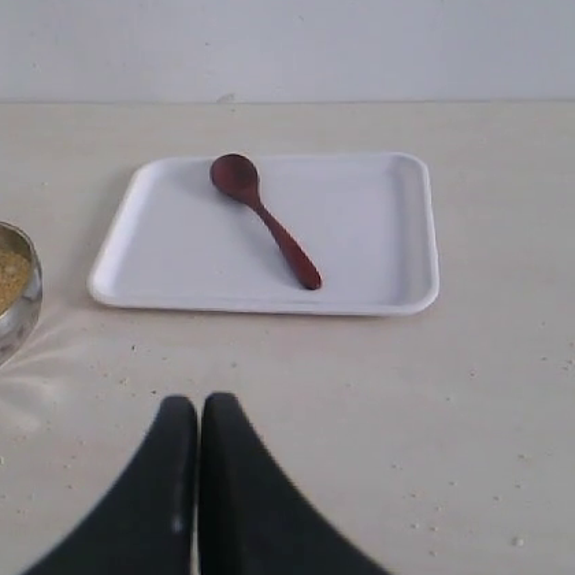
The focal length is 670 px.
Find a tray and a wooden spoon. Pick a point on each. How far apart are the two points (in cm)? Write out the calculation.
Tray: at (182, 249), depth ≈ 55.4 cm
Wooden spoon: at (234, 175), depth ≈ 60.6 cm
Difference across the image ≈ 8.1 cm
Depth difference = 60.6 − 55.4 = 5.2 cm
Distance = √(difference across the image² + depth difference²) = √(8.1² + 5.2²) = 9.6 cm
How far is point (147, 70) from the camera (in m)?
0.73
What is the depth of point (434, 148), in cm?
60.8
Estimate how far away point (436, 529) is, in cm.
35.6
